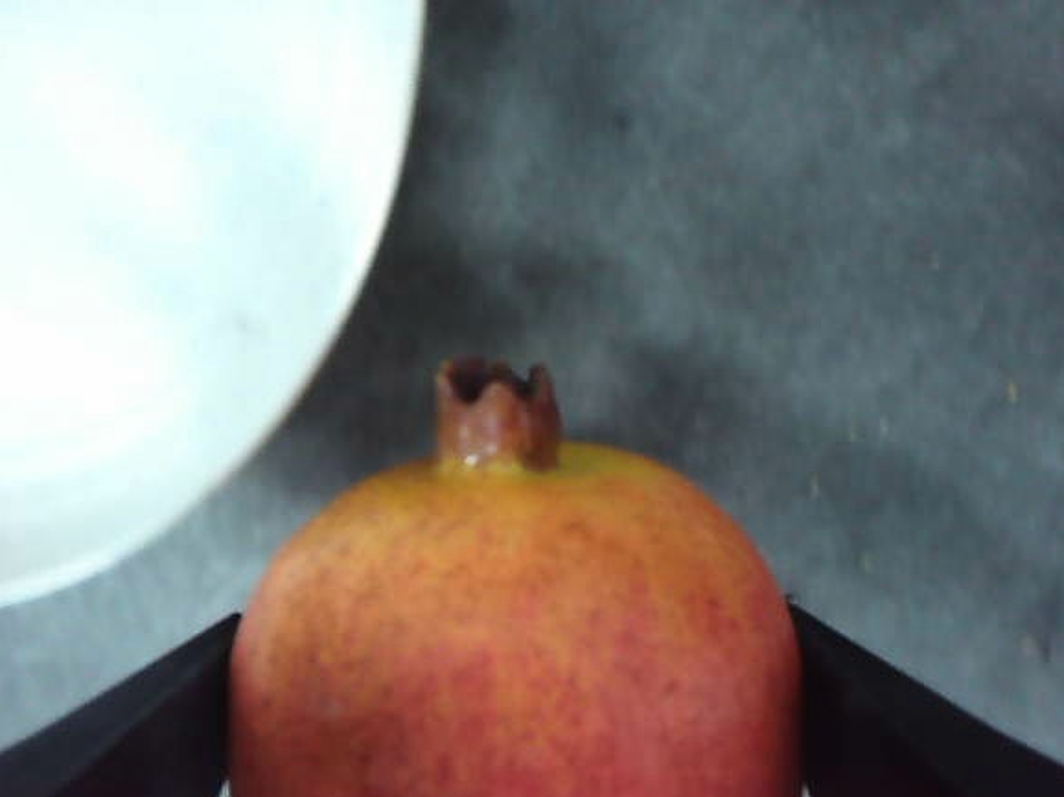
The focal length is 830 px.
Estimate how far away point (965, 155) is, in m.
0.12
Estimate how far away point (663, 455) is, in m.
0.14
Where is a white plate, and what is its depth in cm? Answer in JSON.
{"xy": [155, 179], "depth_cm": 13.6}
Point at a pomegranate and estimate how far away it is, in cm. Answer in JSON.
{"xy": [516, 667], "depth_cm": 8.2}
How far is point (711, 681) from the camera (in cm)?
8.6
